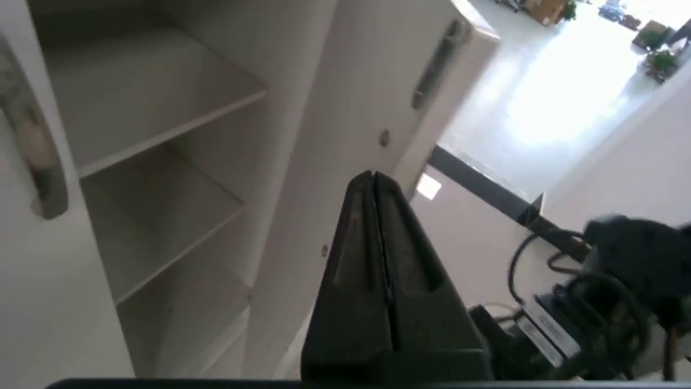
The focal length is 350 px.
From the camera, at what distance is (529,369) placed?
26.2cm

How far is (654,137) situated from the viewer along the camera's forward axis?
998mm

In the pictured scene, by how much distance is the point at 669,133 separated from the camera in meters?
0.96
